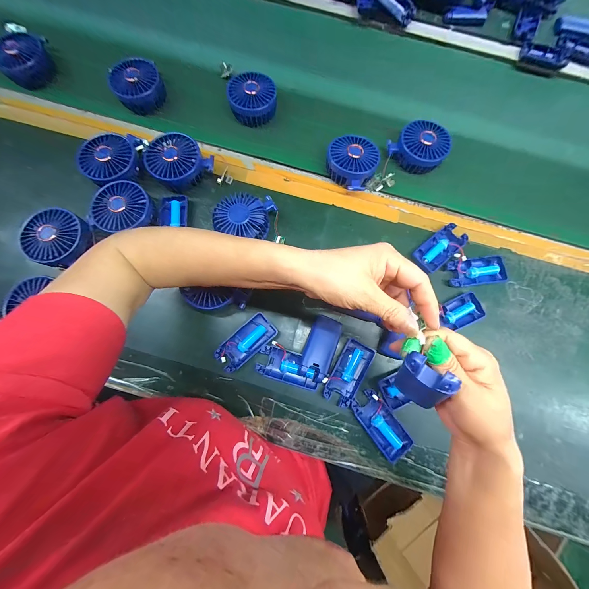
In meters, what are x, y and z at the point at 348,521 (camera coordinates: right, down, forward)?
(0.157, 0.658, 0.721)

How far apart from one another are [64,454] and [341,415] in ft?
1.003

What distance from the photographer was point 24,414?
5.61 inches

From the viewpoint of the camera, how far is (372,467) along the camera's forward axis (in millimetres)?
347

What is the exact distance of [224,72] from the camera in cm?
46.1

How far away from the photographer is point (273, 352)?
0.369 metres

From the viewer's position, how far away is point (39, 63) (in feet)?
1.354

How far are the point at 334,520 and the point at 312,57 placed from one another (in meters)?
1.190

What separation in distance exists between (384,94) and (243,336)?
58.0 cm

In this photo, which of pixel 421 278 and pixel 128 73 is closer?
pixel 421 278

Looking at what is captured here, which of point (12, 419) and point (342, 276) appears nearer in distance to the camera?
point (12, 419)

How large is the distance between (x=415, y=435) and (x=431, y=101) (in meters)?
0.640

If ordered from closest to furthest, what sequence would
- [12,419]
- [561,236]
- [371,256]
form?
[12,419] → [371,256] → [561,236]

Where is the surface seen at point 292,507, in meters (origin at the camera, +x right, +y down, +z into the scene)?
(-0.002, 0.210, 0.246)

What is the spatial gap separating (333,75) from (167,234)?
521mm

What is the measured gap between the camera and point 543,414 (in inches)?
14.22

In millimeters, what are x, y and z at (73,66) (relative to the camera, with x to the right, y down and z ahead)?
(-403, -416, 452)

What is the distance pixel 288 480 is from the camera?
11.67 inches

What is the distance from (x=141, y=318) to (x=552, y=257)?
0.666 metres

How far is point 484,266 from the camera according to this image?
1.304ft

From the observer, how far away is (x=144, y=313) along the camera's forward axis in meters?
0.372

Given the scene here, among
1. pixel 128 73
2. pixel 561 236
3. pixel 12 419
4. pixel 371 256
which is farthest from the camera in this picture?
pixel 561 236

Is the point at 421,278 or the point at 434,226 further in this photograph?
the point at 434,226
